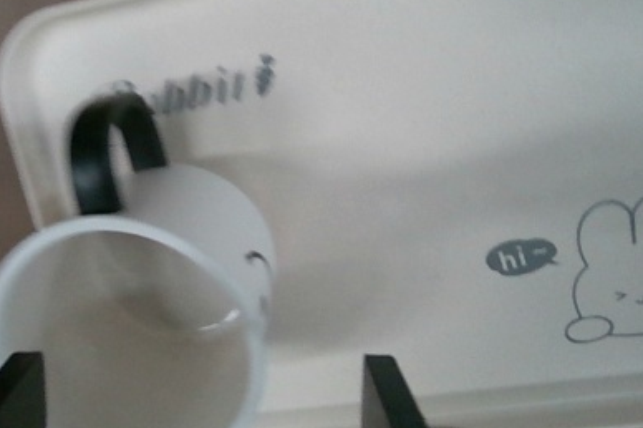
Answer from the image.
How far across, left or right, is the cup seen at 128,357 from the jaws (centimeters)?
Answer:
left: 3.7 centimeters
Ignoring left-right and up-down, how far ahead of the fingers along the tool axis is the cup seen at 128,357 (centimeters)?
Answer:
9.7 centimeters
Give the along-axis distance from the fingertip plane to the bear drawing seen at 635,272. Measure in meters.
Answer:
0.097 meters
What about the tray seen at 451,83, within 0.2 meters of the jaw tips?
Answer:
yes
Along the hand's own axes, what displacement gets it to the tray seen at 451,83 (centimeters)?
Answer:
right: 9.2 centimeters / up: 8.2 centimeters / forward: 9.6 centimeters
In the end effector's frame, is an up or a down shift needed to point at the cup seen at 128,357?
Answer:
down
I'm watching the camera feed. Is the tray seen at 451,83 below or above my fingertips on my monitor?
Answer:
above
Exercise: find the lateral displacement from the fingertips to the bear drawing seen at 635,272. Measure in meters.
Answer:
right: 0.171 meters
